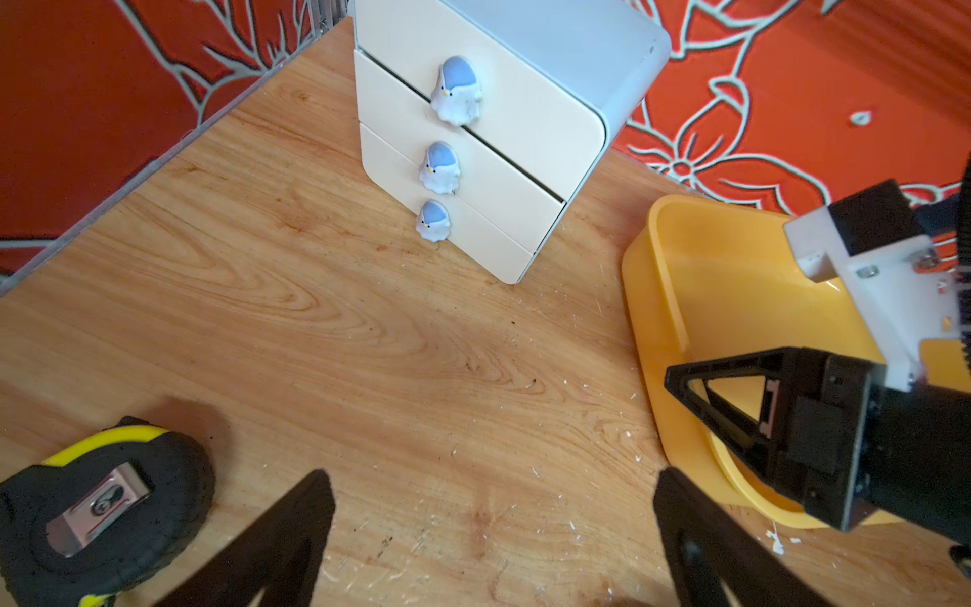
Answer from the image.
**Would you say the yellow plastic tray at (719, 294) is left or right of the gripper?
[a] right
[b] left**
a

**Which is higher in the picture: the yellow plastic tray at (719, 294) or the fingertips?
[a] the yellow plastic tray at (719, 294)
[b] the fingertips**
a

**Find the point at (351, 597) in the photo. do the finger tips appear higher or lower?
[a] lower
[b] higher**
b

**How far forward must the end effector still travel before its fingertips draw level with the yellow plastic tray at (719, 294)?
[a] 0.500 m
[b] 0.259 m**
b

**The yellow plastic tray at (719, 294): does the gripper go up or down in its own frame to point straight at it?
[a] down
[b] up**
a

